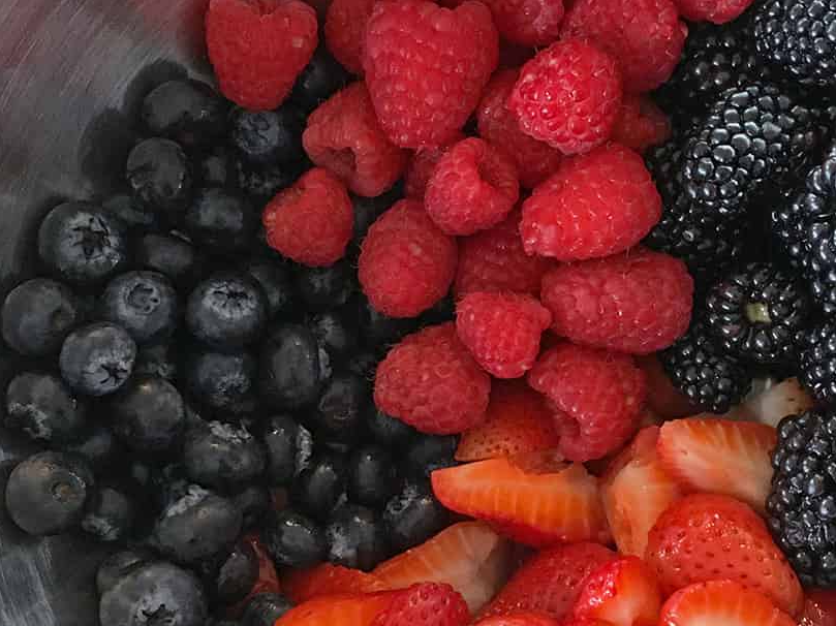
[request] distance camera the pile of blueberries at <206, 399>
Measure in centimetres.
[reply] Approximately 29.1 cm.
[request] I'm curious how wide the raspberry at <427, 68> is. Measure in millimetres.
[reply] Approximately 21 mm.
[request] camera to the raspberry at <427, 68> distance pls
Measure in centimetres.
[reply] Approximately 28.7 cm.
